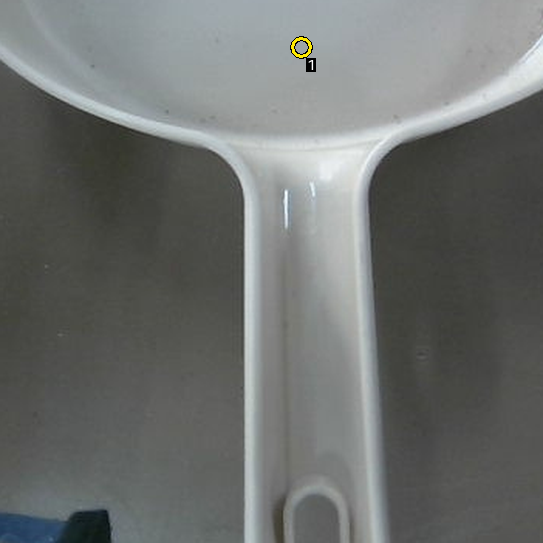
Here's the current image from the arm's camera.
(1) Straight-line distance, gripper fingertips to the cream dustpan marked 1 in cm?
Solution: 15.0
